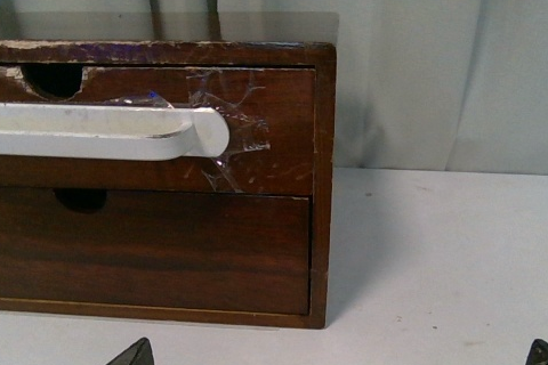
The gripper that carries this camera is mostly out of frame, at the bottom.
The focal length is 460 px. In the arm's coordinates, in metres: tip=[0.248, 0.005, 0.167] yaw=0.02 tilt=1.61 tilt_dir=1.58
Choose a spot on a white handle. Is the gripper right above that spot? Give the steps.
White handle: pixel (21, 139)
Where the gripper would land: below the picture
Offset right in the picture ≈ -0.164 m
Offset up in the picture ≈ 0.180 m
Picture right, in the arm's axes = (cos(yaw), sin(yaw)) = (cos(0.02), sin(0.02)) = (1.000, 0.020)
Picture up, in the arm's axes = (-sin(yaw), cos(yaw)) = (-0.020, 1.000)
Move = offset right * picture right + offset up * picture up = -0.164 * (1.000, 0.020) + 0.180 * (-0.020, 1.000) = (-0.168, 0.177) m
New position = tip + move = (0.248, 0.005) + (-0.168, 0.177) = (0.080, 0.182) m
Distance to move = sqrt((-0.168)^2 + 0.177^2) = 0.244 m
Lined up (within 0.02 m)? 0.244 >= 0.02, so no
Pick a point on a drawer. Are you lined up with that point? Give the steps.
Drawer: pixel (162, 251)
Where the gripper would land: below the picture
Offset right in the picture ≈ -0.106 m
Offset up in the picture ≈ 0.217 m
Picture right, in the arm's axes = (cos(yaw), sin(yaw)) = (cos(0.02), sin(0.02)) = (1.000, 0.020)
Picture up, in the arm's axes = (-sin(yaw), cos(yaw)) = (-0.020, 1.000)
Move = offset right * picture right + offset up * picture up = -0.106 * (1.000, 0.020) + 0.217 * (-0.020, 1.000) = (-0.110, 0.215) m
New position = tip + move = (0.248, 0.005) + (-0.110, 0.215) = (0.138, 0.220) m
Distance to move = sqrt((-0.110)^2 + 0.215^2) = 0.242 m
Lined up (within 0.02 m)? 0.242 >= 0.02, so no
